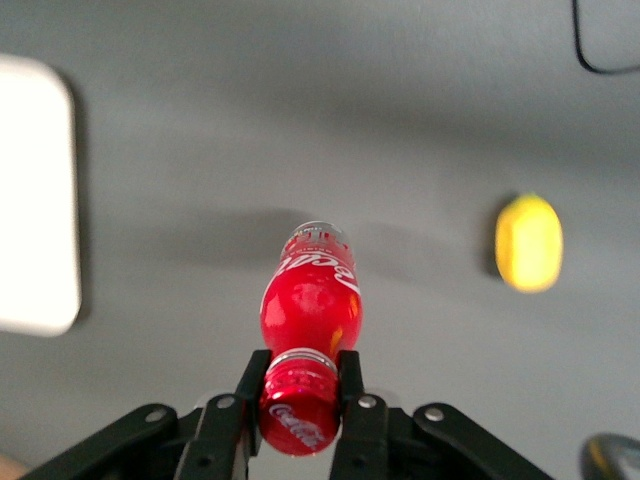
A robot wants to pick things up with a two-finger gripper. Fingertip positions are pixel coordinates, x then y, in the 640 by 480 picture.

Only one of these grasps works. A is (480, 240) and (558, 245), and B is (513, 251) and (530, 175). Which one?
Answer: A

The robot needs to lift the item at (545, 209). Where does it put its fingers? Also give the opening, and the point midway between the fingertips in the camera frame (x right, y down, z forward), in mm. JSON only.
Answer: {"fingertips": [[476, 253], [564, 221]], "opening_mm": 83, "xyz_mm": [182, -3, 357]}

